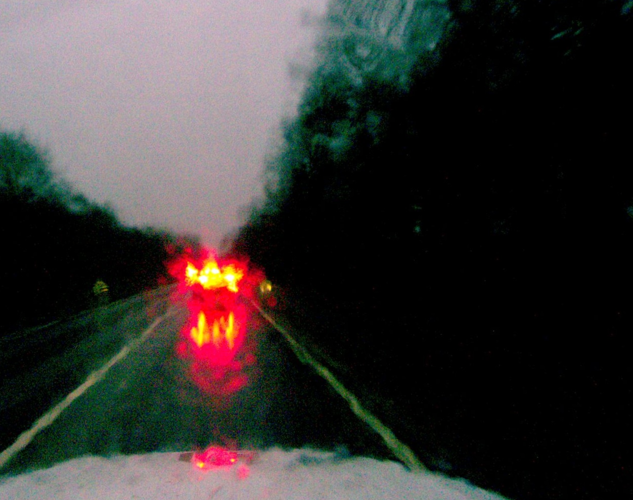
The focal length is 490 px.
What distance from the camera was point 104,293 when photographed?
74.9ft

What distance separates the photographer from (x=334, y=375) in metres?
6.92

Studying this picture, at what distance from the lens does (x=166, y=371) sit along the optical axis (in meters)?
6.84

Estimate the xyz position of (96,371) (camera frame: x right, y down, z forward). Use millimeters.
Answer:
(-3168, 1762, 6636)

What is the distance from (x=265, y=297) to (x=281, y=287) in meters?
0.93

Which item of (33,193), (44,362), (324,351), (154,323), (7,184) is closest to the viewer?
(44,362)

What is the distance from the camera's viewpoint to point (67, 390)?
548 cm

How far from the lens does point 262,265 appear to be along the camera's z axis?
2423cm

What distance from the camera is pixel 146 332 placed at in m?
10.9

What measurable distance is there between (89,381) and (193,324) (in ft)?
48.0

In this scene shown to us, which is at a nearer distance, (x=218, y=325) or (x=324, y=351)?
(x=324, y=351)

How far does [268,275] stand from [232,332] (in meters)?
4.19

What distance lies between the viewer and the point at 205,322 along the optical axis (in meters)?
20.5

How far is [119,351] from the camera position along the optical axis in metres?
8.19

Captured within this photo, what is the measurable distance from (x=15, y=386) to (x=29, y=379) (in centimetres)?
22

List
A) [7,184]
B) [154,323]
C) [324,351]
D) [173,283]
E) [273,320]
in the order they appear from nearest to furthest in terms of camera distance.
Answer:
[324,351] → [154,323] → [273,320] → [173,283] → [7,184]

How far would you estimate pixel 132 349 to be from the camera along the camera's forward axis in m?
8.73

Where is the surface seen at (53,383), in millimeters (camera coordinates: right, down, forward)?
(-3365, 1727, 5763)

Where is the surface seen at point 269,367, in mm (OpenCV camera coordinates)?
(-695, 1728, 7209)

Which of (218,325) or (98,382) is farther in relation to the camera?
(218,325)

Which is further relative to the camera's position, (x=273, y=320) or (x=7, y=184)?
(x=7, y=184)

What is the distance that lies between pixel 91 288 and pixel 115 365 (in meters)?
16.8

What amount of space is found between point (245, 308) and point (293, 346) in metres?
11.6
